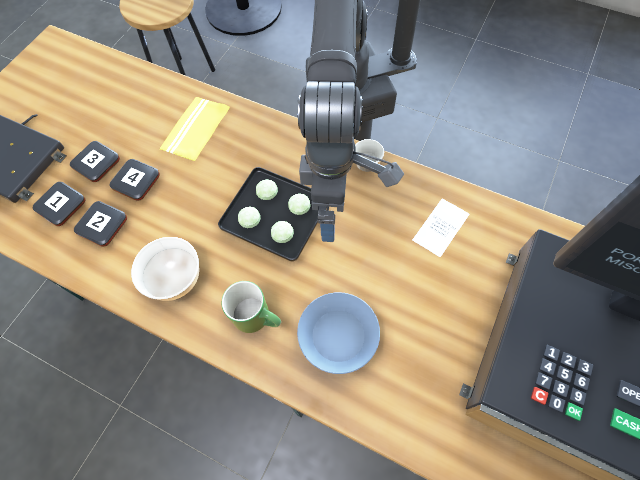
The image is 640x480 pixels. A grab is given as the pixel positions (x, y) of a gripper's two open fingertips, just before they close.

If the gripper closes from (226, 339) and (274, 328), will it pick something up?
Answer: No

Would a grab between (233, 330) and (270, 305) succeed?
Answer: Yes

